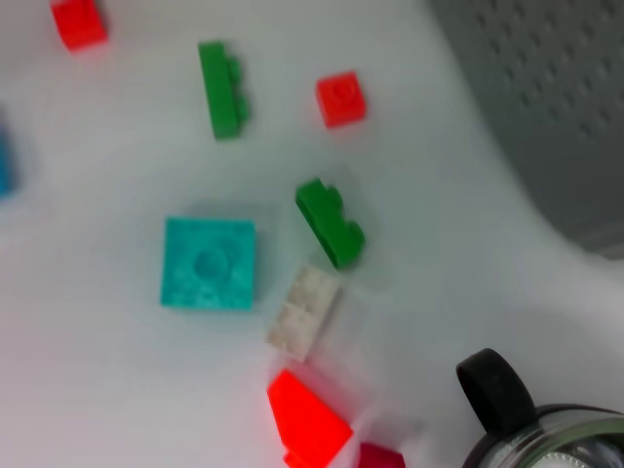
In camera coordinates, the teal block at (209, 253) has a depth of 21.1 centimetres.
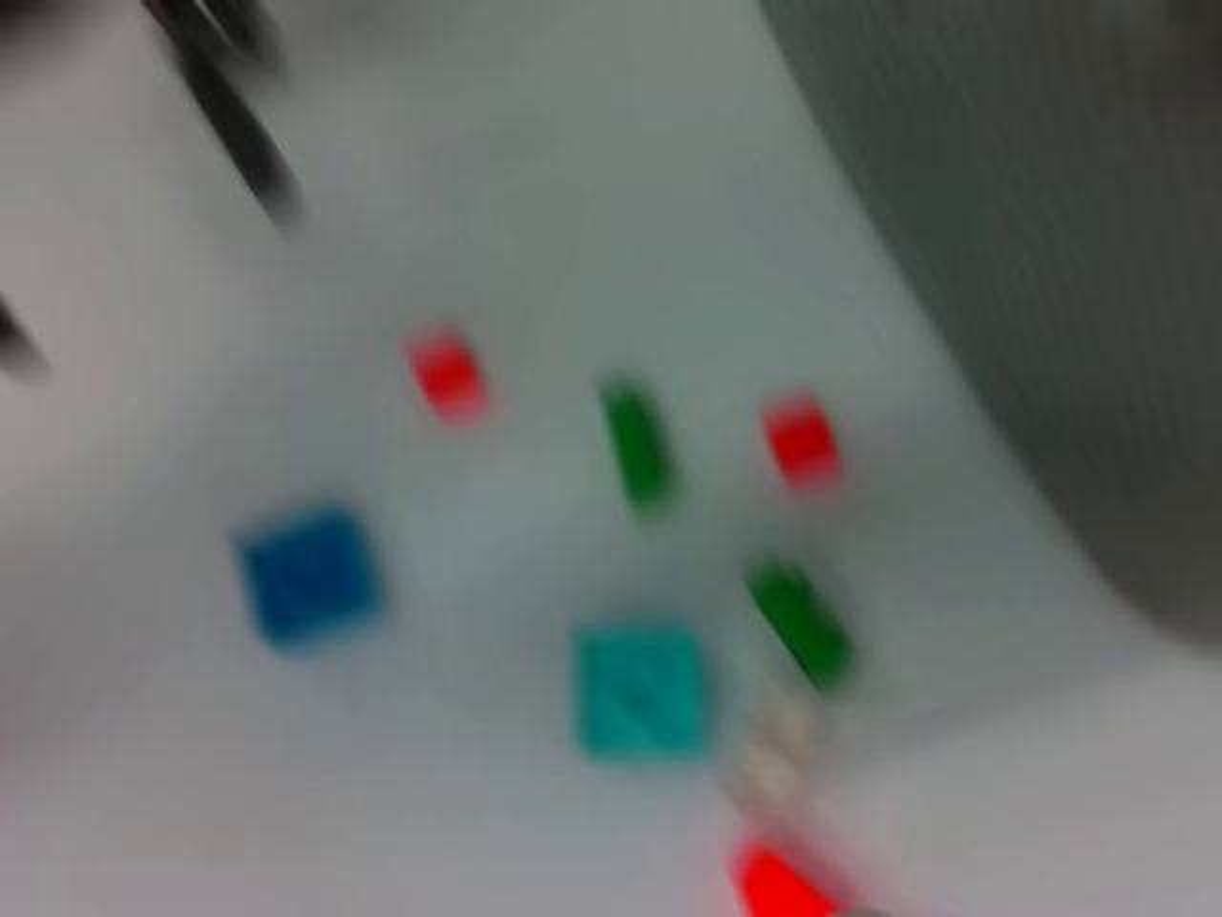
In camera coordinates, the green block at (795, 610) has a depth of 29.3 centimetres.
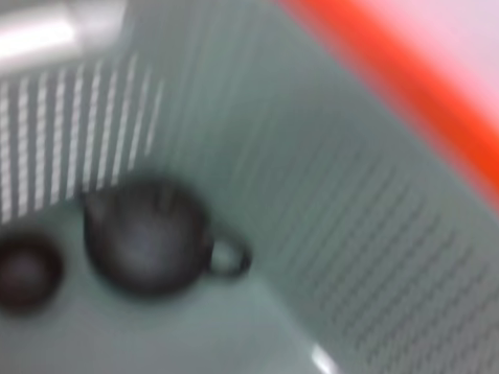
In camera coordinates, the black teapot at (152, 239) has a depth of 36.5 centimetres.
